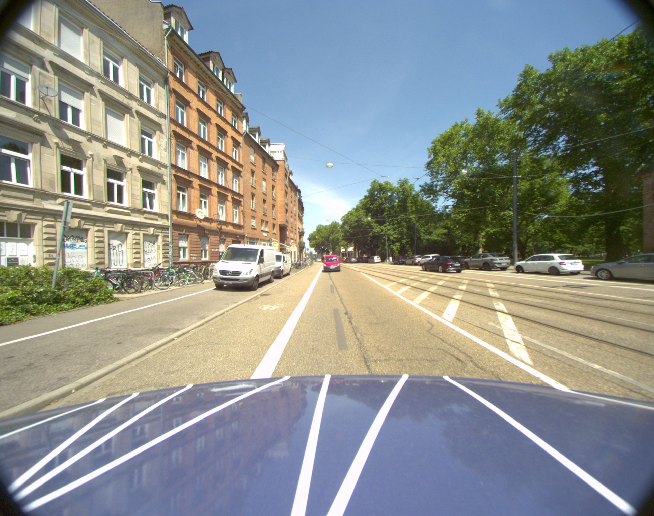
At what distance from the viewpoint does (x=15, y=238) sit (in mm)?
9805

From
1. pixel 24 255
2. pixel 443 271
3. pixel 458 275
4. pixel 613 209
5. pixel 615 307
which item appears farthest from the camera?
pixel 613 209

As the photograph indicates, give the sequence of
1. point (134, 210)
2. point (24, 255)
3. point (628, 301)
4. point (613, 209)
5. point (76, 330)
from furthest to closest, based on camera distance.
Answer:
point (613, 209) > point (134, 210) > point (24, 255) > point (628, 301) > point (76, 330)

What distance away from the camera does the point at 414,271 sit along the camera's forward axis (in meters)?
23.9

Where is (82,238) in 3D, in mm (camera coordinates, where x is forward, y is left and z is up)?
(11859, 12672, 1139)

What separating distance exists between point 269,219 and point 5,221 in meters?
22.7

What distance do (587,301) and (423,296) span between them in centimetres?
524

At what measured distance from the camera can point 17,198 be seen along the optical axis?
9.66 m

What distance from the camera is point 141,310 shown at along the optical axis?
24.3ft

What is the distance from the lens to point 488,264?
21.1m

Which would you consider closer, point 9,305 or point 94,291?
point 9,305

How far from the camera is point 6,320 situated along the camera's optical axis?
5272 mm

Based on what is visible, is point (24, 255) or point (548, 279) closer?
point (24, 255)

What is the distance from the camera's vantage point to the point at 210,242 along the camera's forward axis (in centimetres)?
2017

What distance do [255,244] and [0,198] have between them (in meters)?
19.5

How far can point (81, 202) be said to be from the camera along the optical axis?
11.6 meters

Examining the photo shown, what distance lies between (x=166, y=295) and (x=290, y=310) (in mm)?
6424

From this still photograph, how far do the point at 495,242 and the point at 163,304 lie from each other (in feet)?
234

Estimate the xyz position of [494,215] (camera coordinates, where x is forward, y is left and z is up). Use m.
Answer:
(34.48, -24.96, 6.72)

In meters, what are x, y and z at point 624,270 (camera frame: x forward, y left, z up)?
(11.84, -15.25, -0.54)

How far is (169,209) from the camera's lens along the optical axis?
16169 mm

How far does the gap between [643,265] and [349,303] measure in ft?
48.6

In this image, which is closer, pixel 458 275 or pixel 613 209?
pixel 458 275
